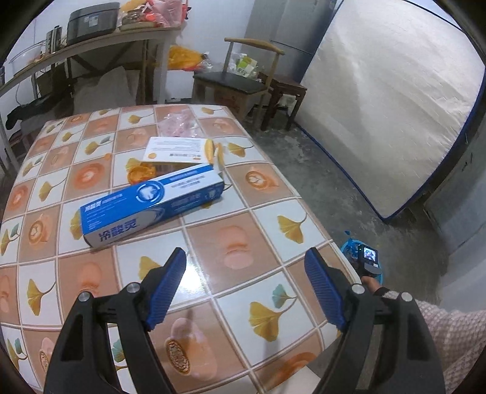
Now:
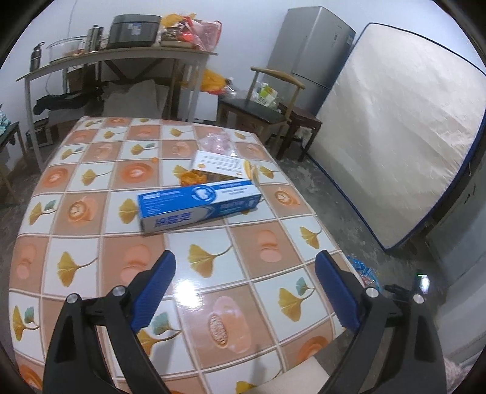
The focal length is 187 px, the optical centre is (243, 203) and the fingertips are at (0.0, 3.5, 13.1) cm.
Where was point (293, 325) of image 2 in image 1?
[269, 345]
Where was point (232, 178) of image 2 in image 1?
[188, 165]
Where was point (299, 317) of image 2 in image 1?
[276, 335]
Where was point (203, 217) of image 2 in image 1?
[153, 221]
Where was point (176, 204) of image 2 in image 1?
[117, 212]
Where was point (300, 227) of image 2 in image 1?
[277, 217]
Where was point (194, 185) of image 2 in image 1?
[140, 182]
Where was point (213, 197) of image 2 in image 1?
[160, 196]
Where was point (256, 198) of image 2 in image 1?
[218, 187]
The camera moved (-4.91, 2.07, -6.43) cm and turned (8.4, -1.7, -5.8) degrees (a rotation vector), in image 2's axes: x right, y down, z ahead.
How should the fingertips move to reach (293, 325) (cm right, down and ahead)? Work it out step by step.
Same point in image 1: (269, 345)
Lens distortion: too large to triangulate
Estimated depth ≈ 19.7 cm
Right of the camera ≈ 6.5 cm
Down from the camera ≈ 15.8 cm
From the fingertips = (right, down, depth) − fingertips = (6.5, 15.8, 19.7) − (0.0, 3.5, 13.1) = (6.5, 12.3, 6.6) cm
Between the fingers? no
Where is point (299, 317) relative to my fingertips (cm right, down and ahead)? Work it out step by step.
Same point in image 1: (276, 335)
Lens distortion: too large to triangulate
Estimated depth ≈ 20.6 cm
Right of the camera ≈ 7.5 cm
Down from the camera ≈ 15.2 cm
From the fingertips = (right, down, depth) − fingertips = (7.5, 15.2, 20.6) − (0.0, 3.5, 13.1) = (7.5, 11.7, 7.5) cm
Between the fingers? no
